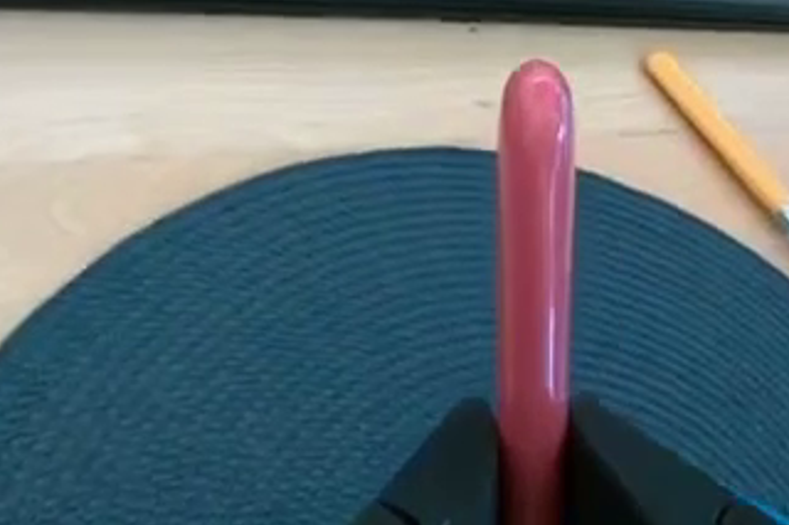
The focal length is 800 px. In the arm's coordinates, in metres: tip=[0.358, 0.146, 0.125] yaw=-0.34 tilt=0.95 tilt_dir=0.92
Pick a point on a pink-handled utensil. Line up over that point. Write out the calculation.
Pink-handled utensil: at (538, 255)
Going straight down, the gripper lands at: (522, 425)
Gap right in the image ≈ -0.010 m
Gap up in the image ≈ 0.010 m
Image right, in the arm's axes = (cos(yaw), sin(yaw)) = (cos(-0.34), sin(-0.34)) = (0.943, -0.333)
Image up, in the arm's axes = (-sin(yaw), cos(yaw)) = (0.333, 0.943)
Move = gap right · image right + gap up · image up = -0.010 · (0.943, -0.333) + 0.010 · (0.333, 0.943) = (-0.006, 0.013) m
Goal = tip + move = (0.358, 0.146) + (-0.006, 0.013) = (0.352, 0.159) m
Length of the move = √((-0.006)² + 0.013²) = 0.014 m
Lined up before moving (within 0.02 m)? 0.014 < 0.02, so yes
